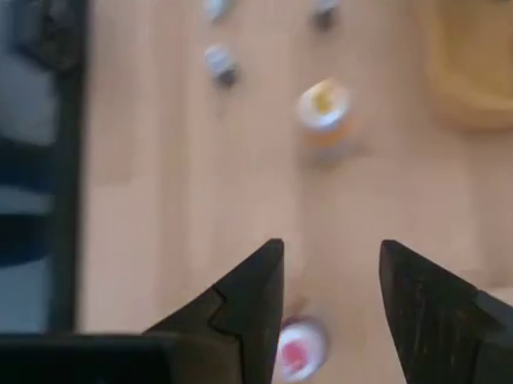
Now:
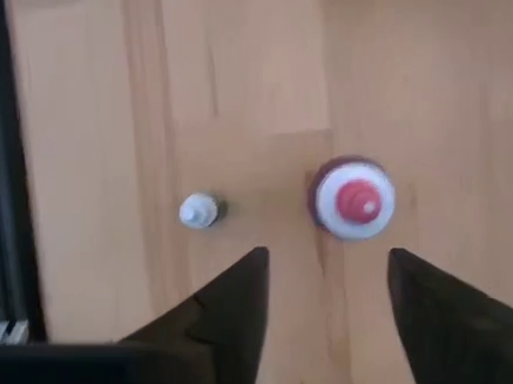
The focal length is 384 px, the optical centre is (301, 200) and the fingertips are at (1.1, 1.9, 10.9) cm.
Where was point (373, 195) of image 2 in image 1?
[300, 354]
